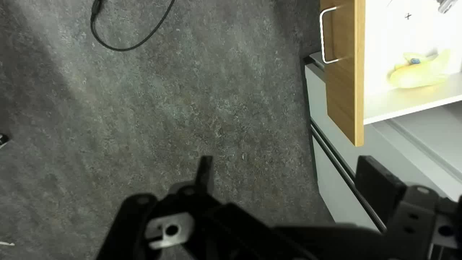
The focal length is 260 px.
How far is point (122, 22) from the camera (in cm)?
122.6
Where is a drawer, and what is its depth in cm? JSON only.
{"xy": [373, 42], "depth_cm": 56.1}
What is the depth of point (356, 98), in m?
0.503
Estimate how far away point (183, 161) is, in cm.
169.1
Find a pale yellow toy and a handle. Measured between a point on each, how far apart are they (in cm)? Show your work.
Pale yellow toy: pixel (413, 75), depth ≈ 58.4 cm
Handle: pixel (327, 61), depth ≈ 55.1 cm
Difference across the image ≈ 20.1 cm
Depth difference = 58.4 - 55.1 = 3.3 cm
Distance = √(difference across the image² + depth difference²) = √(20.1² + 3.3²) = 20.4 cm
